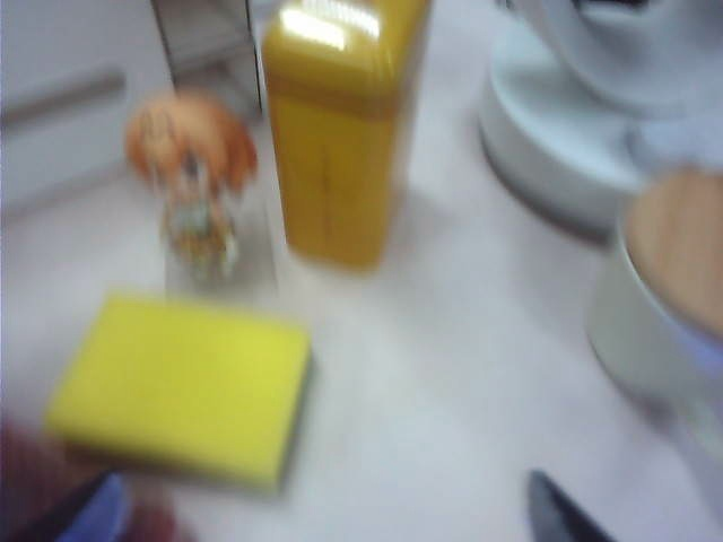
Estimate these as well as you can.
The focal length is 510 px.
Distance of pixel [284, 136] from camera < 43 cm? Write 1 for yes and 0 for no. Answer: 1
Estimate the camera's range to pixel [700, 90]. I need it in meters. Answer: 0.319 m
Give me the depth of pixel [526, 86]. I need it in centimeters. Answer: 32.9 cm
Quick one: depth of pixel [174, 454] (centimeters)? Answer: 21.1 cm
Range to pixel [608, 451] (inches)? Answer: 9.8 in
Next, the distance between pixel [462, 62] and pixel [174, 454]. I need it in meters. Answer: 0.373 m
